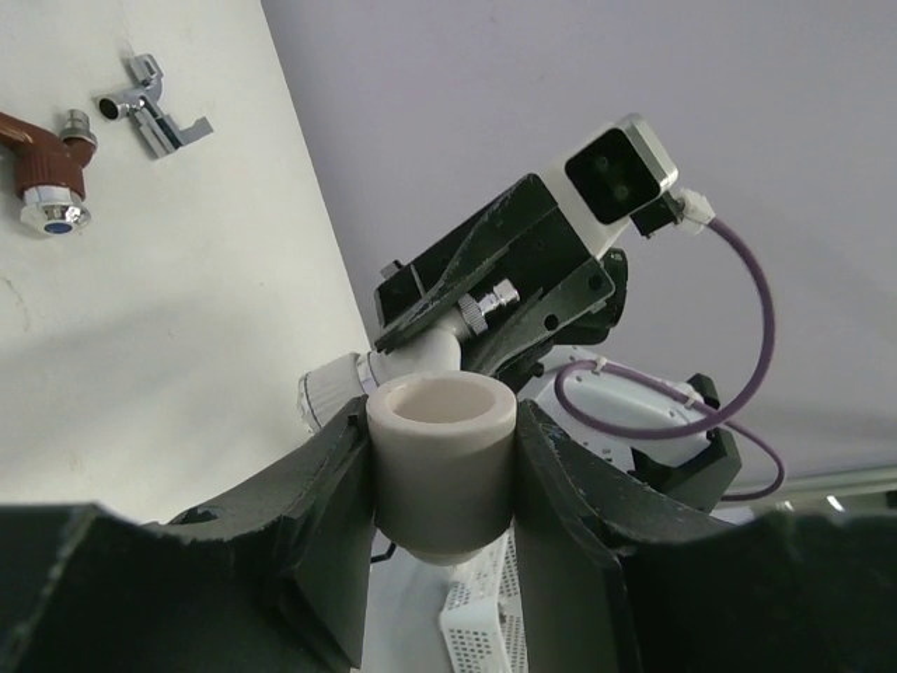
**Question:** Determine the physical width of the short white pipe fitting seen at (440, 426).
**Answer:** around 2.9 cm

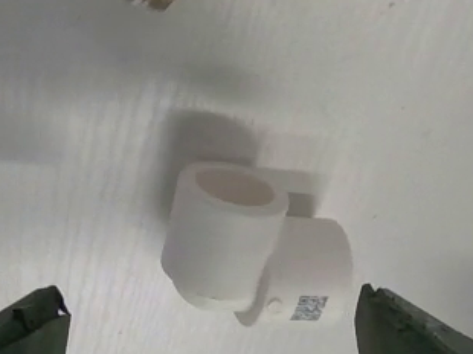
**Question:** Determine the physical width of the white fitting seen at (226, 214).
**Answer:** around 3.1 cm

